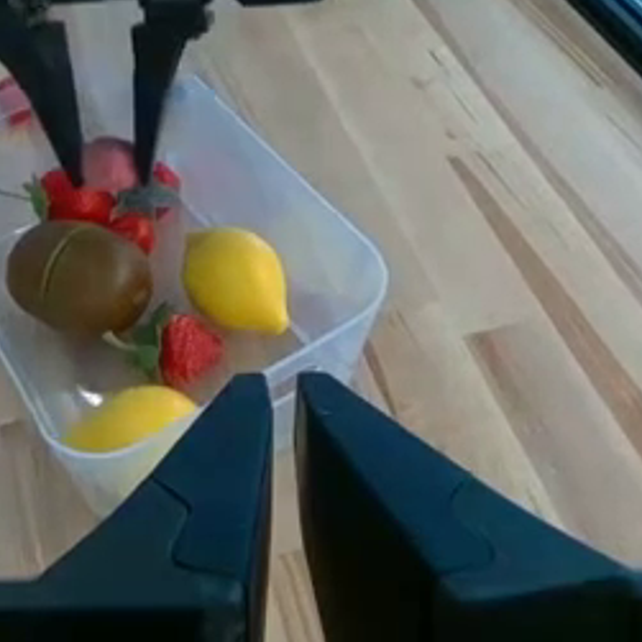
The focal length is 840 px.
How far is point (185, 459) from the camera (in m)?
0.079
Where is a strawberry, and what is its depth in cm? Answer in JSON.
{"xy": [134, 226], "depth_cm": 39.1}
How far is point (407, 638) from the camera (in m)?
0.064
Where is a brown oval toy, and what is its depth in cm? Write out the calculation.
Location: (78, 272)
Edges: (13, 245), (141, 309)
Apparent size = sqrt((141 - 13)^2 + (309 - 245)^2) = 143 px
Real size: about 6.3 cm
Distance from the camera = focal length * real size / apparent size = 840 * 6.3 / 143 = 37.0 cm
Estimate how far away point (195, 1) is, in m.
0.346
